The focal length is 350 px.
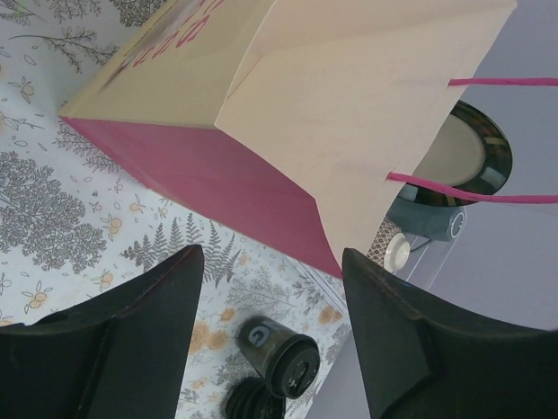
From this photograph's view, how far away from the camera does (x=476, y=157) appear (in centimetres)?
46.4

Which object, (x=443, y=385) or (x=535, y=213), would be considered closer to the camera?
(x=443, y=385)

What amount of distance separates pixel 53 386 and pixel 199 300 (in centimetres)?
41.7

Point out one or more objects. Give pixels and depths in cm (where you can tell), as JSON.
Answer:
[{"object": "coffee", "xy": [279, 350], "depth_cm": 44.3}, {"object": "bag", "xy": [308, 111]}]

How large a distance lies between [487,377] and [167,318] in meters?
0.082

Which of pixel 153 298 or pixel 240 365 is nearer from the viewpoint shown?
pixel 153 298

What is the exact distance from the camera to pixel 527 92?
45.9 cm

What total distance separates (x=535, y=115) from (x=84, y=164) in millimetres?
565

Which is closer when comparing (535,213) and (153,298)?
(153,298)

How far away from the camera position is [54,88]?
0.297 meters

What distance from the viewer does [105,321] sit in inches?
2.77

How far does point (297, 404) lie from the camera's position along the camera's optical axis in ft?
2.204

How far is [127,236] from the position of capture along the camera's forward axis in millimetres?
371

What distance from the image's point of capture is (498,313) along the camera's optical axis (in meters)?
0.645

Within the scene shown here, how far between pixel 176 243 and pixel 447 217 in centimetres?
45.4

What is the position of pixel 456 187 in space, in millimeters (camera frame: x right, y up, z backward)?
(264, 33, -523)

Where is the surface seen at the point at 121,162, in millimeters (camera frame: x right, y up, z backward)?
(-142, 43, -316)

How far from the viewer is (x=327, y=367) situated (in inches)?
27.99
